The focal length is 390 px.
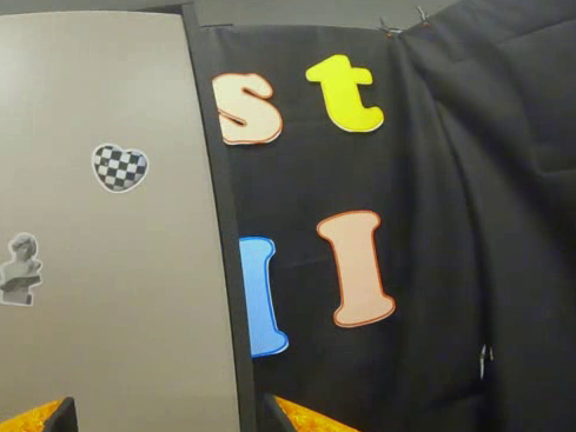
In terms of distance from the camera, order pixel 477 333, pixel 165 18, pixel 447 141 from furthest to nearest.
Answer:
pixel 447 141 > pixel 477 333 > pixel 165 18

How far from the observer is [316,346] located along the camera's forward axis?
83.9cm

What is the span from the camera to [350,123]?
100.9cm

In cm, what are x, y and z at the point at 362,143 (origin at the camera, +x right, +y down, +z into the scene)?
(21.2, -22.4, 100.3)

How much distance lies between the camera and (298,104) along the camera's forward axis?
971 mm

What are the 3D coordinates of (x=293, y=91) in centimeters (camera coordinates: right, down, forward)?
(3.5, -38.3, 97.7)

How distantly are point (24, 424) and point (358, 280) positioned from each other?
2.840ft

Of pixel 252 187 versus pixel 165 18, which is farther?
pixel 252 187

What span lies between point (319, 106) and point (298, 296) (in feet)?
1.855

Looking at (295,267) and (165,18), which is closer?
(165,18)

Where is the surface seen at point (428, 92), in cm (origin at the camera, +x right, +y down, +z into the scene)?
(46.1, -42.7, 105.6)

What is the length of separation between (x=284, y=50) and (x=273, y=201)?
530 millimetres

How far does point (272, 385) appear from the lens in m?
0.786

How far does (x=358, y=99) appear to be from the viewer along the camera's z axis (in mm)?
1040

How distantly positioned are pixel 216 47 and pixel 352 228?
25.43 inches

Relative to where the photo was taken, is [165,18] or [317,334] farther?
[317,334]

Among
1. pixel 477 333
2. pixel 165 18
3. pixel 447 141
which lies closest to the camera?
pixel 165 18

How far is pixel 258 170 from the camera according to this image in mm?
882

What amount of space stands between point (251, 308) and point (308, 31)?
3.094 feet

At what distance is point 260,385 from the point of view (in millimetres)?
776

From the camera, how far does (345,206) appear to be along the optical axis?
0.940m

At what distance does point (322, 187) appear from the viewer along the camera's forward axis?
93.1 cm

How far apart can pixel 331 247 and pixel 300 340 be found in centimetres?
25.8
